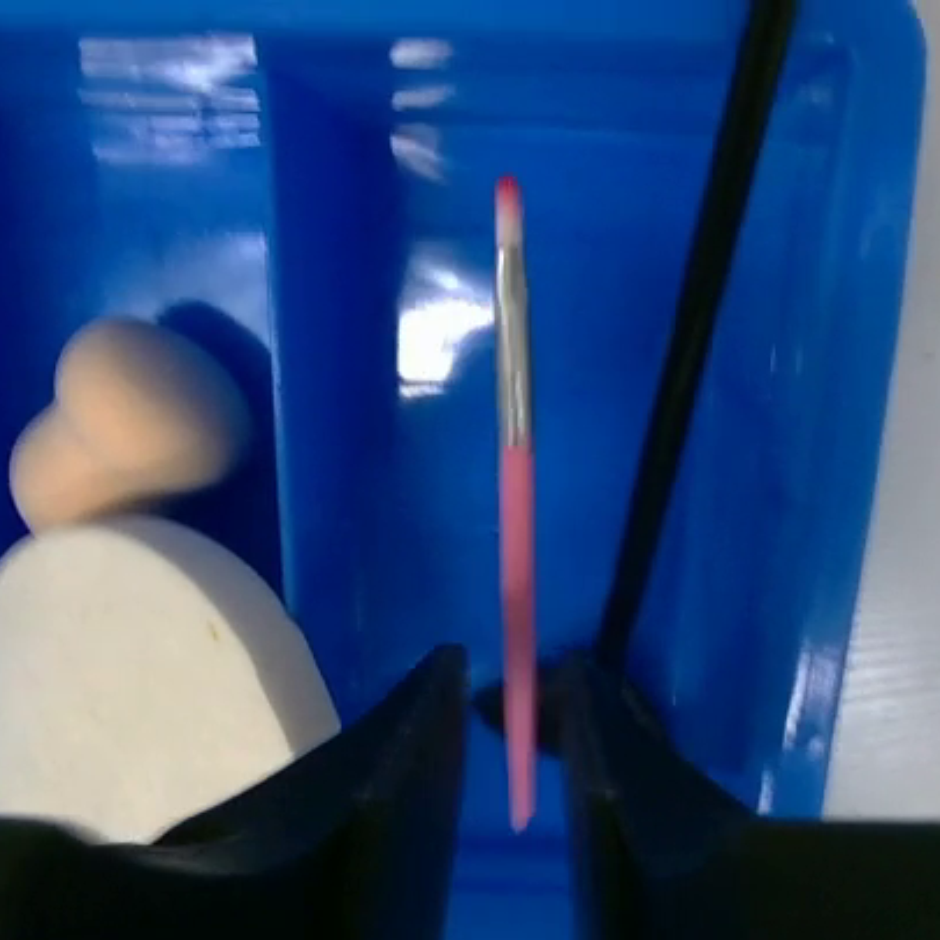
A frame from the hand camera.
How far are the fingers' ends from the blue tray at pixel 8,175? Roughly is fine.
15 cm.
